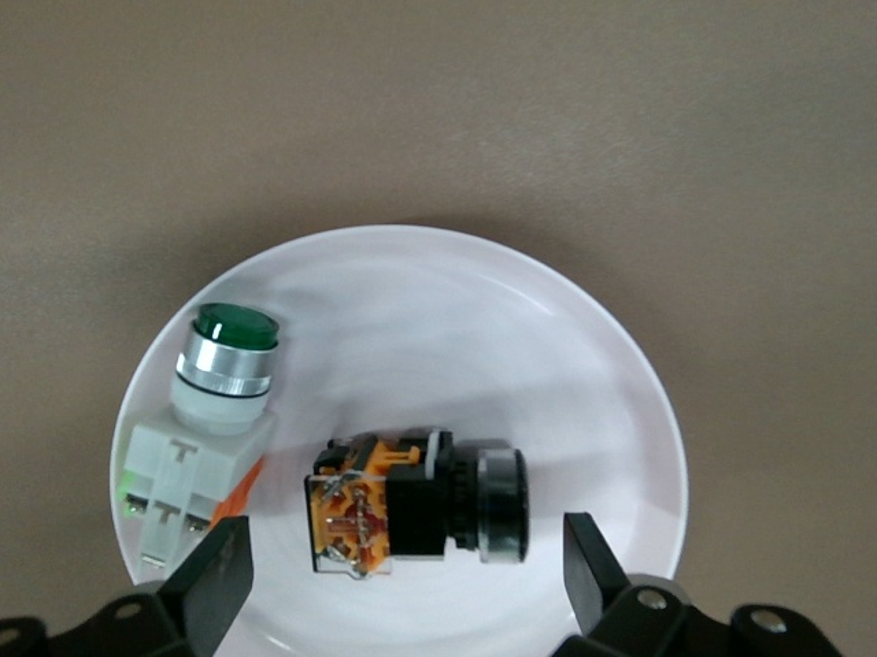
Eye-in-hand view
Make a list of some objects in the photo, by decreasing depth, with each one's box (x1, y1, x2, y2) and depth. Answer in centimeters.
- white plate: [111, 226, 688, 657]; 17.2 cm
- green push button switch: [193, 302, 280, 350]; 14.9 cm

